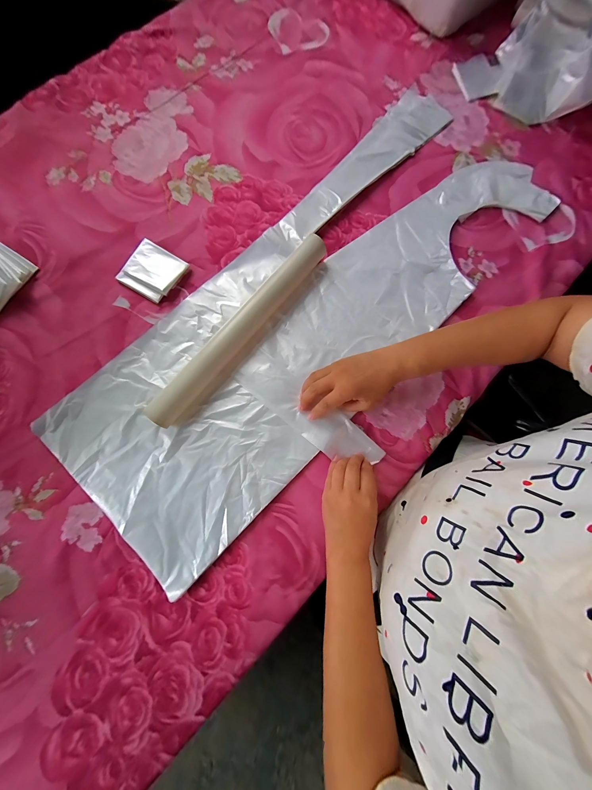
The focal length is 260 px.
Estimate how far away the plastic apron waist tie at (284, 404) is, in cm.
38.3
